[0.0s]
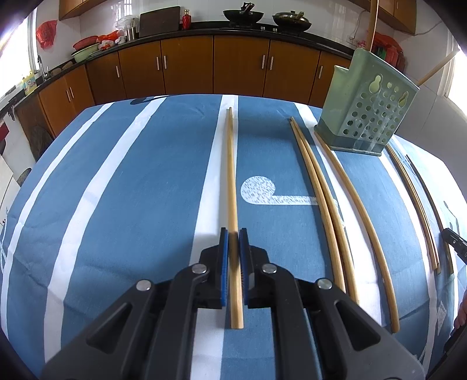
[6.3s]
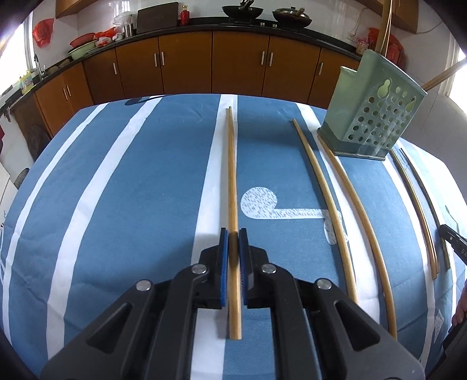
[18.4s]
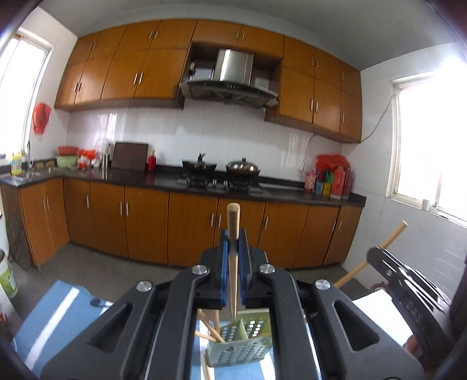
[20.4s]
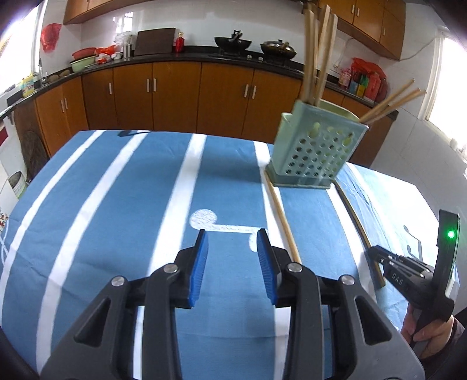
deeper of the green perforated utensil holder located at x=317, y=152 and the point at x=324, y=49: the green perforated utensil holder located at x=317, y=152
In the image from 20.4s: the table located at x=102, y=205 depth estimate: 202 mm
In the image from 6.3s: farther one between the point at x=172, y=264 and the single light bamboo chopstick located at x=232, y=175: the single light bamboo chopstick located at x=232, y=175
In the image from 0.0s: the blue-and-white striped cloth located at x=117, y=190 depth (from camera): 149 mm
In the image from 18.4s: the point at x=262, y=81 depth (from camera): 1734 mm
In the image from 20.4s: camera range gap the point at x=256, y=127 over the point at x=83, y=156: 1131 mm
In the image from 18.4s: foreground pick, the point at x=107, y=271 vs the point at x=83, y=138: the point at x=107, y=271
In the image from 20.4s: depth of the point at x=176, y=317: 130 mm
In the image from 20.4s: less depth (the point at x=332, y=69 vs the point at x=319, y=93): the point at x=319, y=93
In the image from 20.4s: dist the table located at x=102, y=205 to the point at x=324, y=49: 330 mm
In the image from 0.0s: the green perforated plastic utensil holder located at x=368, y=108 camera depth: 157 mm
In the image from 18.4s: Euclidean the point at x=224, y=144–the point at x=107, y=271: 1669 mm
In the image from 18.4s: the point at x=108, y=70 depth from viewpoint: 1146 mm
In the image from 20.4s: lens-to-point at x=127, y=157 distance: 283 mm
